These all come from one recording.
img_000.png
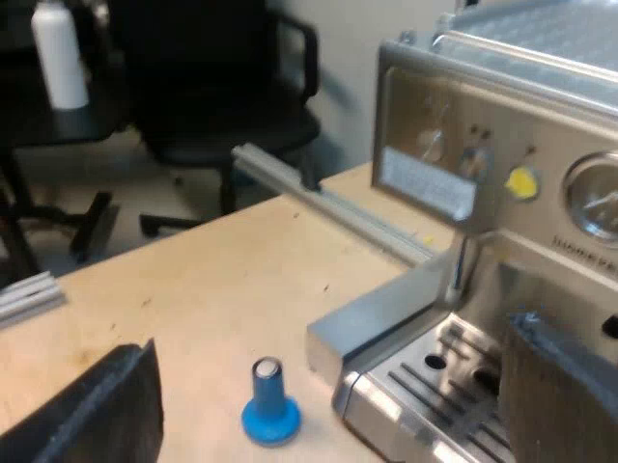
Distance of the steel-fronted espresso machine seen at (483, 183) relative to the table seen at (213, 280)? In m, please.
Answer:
roughly 0.42m
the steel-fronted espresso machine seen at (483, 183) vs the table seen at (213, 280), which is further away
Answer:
the table
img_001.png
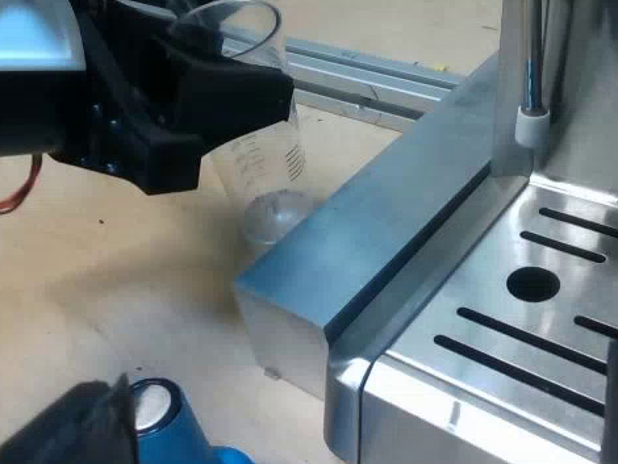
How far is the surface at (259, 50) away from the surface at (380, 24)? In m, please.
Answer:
roughly 0.27m
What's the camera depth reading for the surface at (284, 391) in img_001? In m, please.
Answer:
roughly 0.34m
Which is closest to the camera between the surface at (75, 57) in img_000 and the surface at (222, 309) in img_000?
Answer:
the surface at (222, 309) in img_000
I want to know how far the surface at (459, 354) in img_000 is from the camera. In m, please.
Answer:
roughly 0.50m
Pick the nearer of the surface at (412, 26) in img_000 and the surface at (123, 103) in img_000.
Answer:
the surface at (123, 103) in img_000
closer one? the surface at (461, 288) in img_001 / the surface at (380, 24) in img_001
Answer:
the surface at (461, 288) in img_001
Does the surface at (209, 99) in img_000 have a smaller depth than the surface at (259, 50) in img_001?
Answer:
no
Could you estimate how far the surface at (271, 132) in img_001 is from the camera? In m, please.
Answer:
roughly 0.36m
